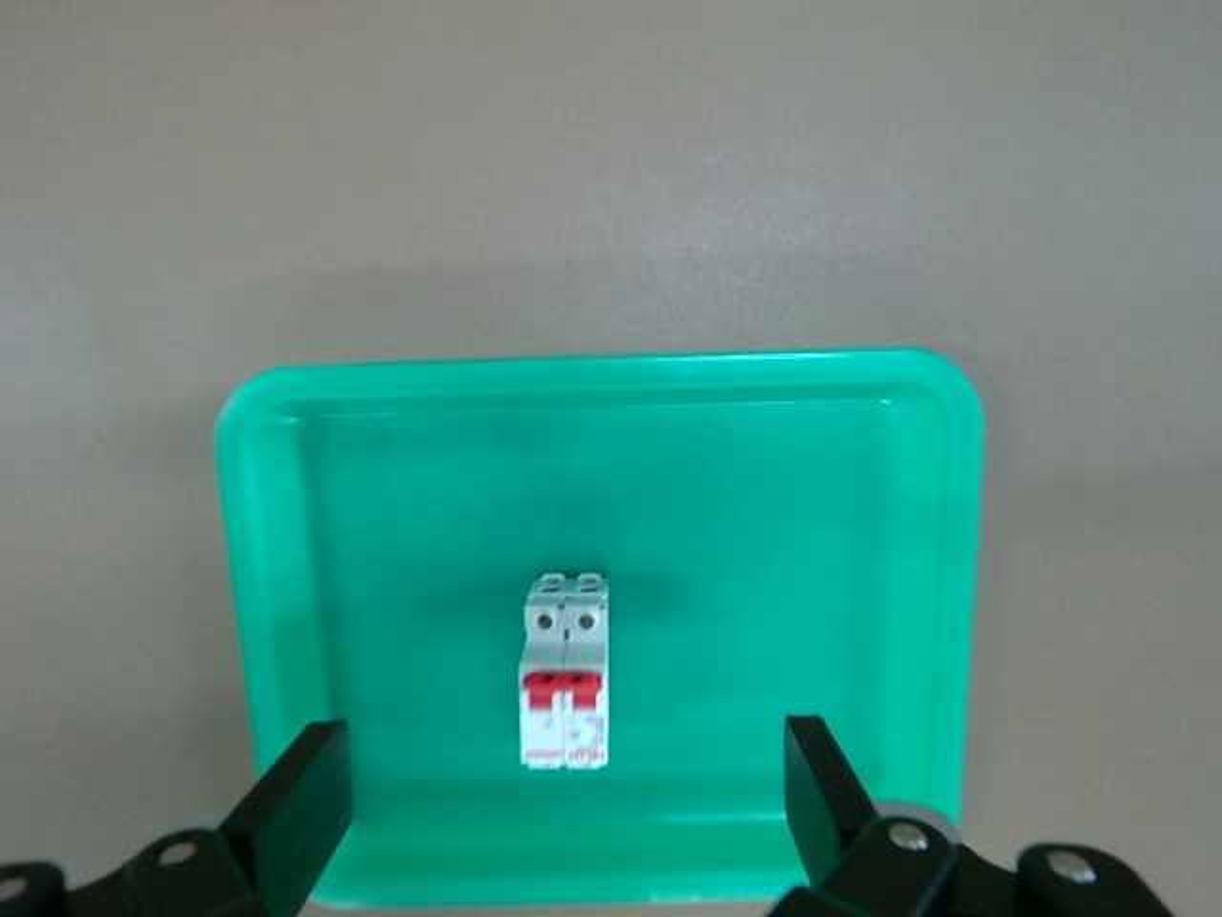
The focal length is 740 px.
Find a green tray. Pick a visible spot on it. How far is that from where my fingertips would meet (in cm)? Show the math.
Where the fingertips would meet: at (566, 730), depth ≈ 16.4 cm
Green tray: at (774, 507), depth ≈ 34.5 cm
Forward = object depth − fingertip depth = 34.5 − 16.4 = 18.1 cm
Right of the fingertips ≈ 8.5 cm
Down from the fingertips ≈ -3.8 cm
Total distance = √(forward² + right² + down²) = √(18.1² + 8.5² + (-3.8)²) = 20.4 cm
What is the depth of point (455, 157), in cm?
31.6
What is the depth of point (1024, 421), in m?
0.336
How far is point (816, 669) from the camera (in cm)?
36.0
